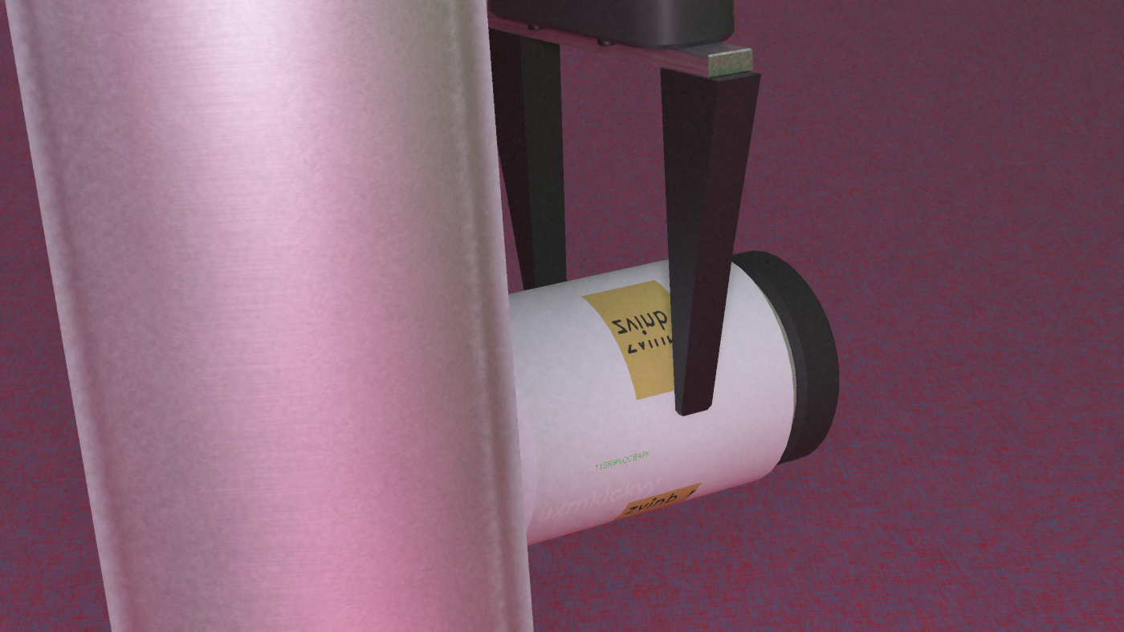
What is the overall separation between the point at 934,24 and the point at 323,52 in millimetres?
2947

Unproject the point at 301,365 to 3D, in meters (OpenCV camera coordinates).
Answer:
(-0.029, 0.006, 0.261)

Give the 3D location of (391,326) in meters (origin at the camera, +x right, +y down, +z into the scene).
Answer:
(-0.020, 0.001, 0.264)

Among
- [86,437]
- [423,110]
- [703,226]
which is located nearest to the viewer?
[423,110]

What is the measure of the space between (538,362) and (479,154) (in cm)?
32.6

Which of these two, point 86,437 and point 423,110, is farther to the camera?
point 86,437

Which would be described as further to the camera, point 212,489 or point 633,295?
point 633,295

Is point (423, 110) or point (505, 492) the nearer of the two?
point (423, 110)

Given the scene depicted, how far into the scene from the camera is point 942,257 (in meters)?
1.974

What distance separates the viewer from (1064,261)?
194.8 cm

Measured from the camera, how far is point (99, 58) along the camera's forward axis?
0.815 ft

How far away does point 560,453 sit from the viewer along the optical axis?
0.594 meters

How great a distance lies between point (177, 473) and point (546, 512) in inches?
13.18

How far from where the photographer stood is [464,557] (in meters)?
0.283

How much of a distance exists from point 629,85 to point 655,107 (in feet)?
0.477

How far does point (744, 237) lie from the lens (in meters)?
2.064

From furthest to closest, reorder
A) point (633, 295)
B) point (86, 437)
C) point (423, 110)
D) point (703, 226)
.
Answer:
point (633, 295), point (703, 226), point (86, 437), point (423, 110)

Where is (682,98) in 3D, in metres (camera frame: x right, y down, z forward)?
(0.030, -0.055, 0.579)

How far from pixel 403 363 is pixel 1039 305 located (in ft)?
5.277

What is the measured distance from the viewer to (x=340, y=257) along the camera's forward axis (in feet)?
0.845

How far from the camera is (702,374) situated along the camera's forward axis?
0.607 metres

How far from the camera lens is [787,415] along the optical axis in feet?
2.079

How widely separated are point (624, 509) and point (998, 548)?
0.773m
